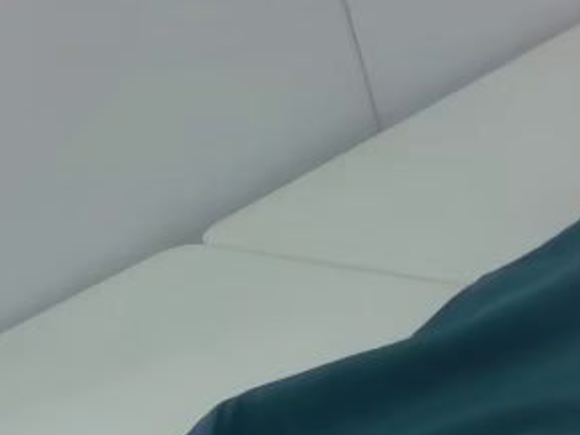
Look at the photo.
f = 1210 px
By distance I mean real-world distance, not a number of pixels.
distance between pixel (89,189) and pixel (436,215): 256 mm
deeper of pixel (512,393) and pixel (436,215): pixel (436,215)
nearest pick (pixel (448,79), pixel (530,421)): pixel (530,421)
